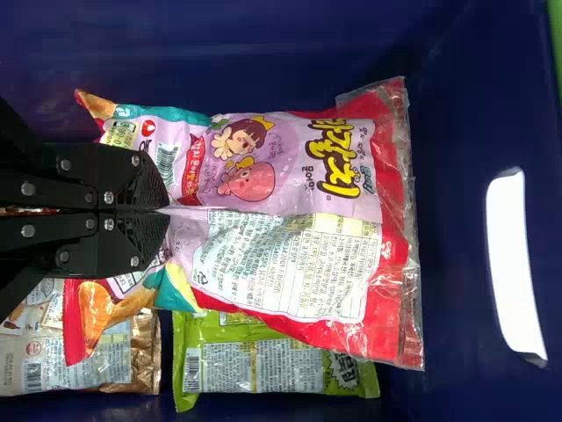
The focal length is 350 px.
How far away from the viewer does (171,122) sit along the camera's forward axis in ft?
0.675

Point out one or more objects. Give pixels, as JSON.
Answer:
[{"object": "green bag", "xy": [264, 360]}]

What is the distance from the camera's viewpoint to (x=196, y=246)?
0.171 meters

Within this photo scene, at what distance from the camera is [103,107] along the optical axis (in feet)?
0.660
